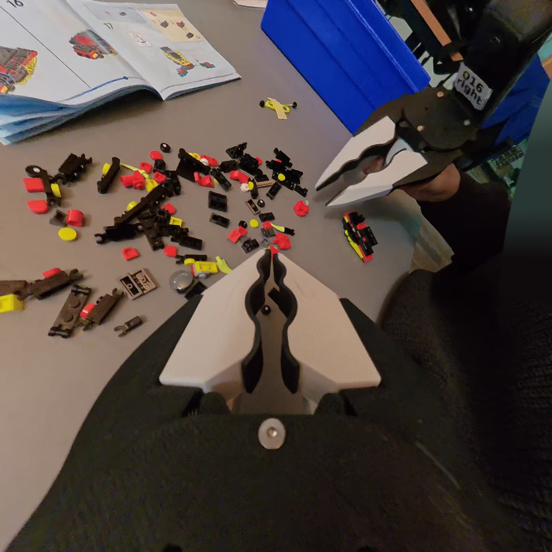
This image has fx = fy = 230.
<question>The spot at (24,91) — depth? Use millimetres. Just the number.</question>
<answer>146</answer>
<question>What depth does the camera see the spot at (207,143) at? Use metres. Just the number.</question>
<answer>0.227</answer>
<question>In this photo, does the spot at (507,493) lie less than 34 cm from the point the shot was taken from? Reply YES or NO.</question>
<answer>YES</answer>
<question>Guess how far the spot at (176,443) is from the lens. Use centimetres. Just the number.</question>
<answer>4.8</answer>
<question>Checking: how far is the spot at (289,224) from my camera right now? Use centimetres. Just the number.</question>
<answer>24.7</answer>
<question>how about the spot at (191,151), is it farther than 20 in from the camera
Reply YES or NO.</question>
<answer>NO</answer>
